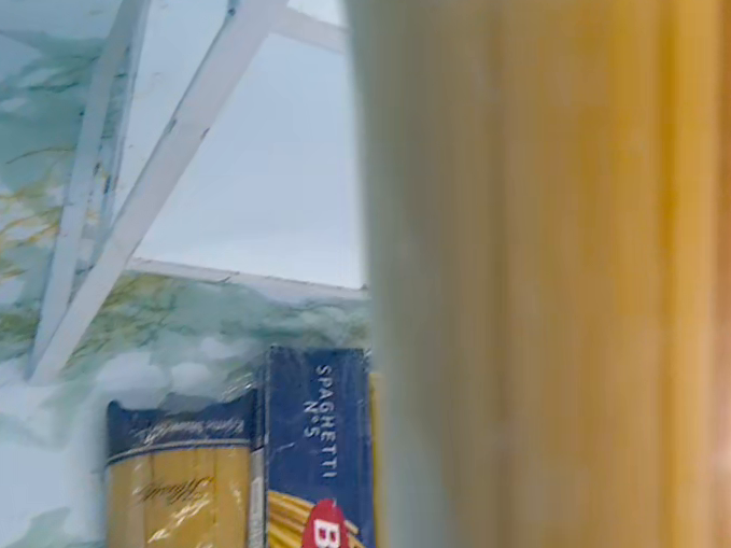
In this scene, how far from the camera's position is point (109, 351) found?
520 millimetres

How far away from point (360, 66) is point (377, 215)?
0.44 inches

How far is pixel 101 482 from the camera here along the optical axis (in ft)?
1.62

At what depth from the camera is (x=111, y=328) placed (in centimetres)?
52.6

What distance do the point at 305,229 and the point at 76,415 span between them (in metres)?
0.18

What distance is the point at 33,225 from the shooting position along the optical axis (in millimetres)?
532

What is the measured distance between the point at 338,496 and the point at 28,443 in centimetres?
16.5

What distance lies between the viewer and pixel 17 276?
0.52 m

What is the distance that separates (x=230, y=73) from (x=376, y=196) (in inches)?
7.92

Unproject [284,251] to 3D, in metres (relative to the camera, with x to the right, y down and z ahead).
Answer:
(-0.035, -0.013, 0.399)

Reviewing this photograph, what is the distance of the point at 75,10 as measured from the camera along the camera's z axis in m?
0.59

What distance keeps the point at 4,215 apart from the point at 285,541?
0.806 feet

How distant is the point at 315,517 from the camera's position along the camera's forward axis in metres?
0.48

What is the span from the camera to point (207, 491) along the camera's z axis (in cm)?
47.8

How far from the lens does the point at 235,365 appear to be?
1.792 feet

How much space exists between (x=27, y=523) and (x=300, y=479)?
131 millimetres

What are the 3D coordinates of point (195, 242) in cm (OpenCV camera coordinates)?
(-7.2, -1.7, 38.3)

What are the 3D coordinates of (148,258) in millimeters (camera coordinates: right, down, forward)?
(-88, -9, 373)
